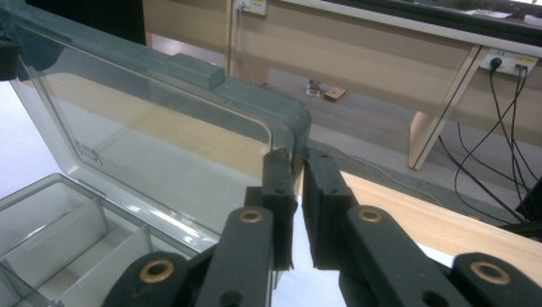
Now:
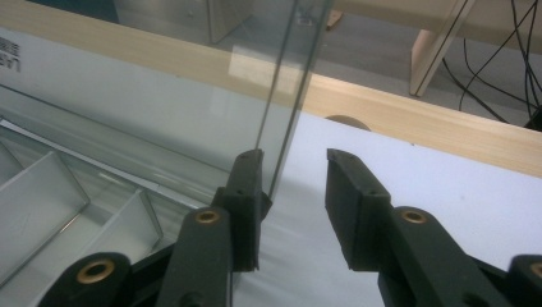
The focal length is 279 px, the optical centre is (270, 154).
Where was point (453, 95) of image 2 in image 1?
[448, 171]
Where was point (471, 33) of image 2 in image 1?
[461, 119]
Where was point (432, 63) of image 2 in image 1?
[428, 141]
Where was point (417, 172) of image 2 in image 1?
hidden
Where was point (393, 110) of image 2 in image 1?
[380, 200]
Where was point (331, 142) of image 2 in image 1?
hidden
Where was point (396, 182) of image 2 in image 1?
hidden
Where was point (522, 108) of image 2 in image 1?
[515, 189]
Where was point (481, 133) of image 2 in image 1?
[450, 225]
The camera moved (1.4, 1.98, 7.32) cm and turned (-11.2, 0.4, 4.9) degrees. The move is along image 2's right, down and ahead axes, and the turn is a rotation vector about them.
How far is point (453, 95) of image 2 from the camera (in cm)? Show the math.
Match in image 1: (448, 171)
Lens distortion: small
Corrected for the turn = (448, 171) rotated by (11.2, -0.4, -4.9) degrees = (446, 101)
Parallax in x = 446 - 453 = -7 px, too small to triangulate
Depth by eye: about 148.6 cm
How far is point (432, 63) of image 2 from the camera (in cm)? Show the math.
Match in image 1: (428, 141)
Lens distortion: small
Corrected for the turn = (428, 141) rotated by (11.2, -0.4, -4.9) degrees = (427, 71)
Parallax in y = 71 - 63 = 8 px, too small to triangulate
Depth by eye: about 133.3 cm
